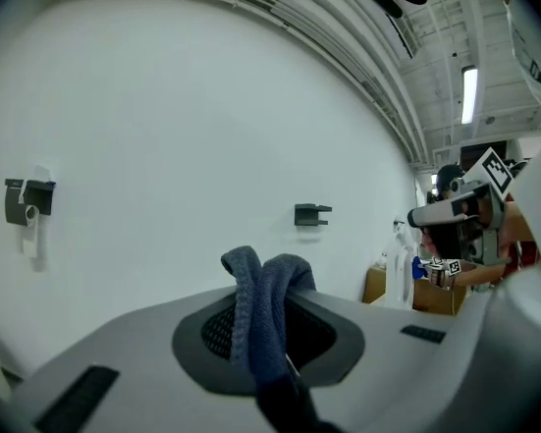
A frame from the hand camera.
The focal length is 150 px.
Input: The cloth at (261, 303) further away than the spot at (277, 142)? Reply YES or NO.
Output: NO.
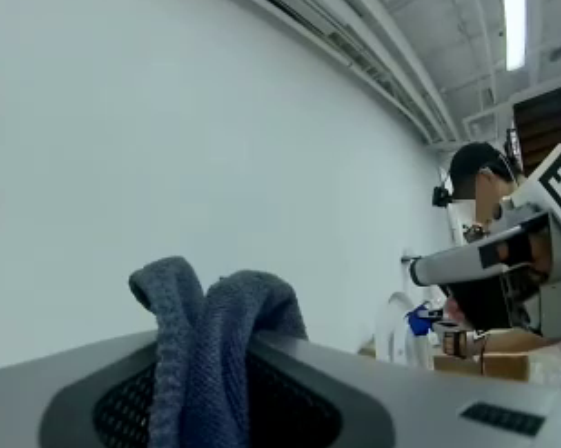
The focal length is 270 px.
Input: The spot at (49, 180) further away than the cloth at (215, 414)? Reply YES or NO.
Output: YES.
